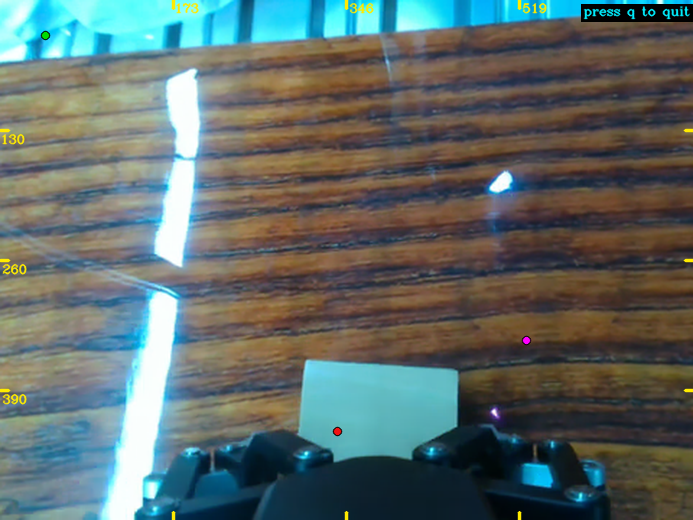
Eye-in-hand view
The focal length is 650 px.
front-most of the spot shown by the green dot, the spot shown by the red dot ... the spot shown by the red dot
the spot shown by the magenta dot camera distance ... 11.9 in
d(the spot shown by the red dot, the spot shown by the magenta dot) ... 4.3 in
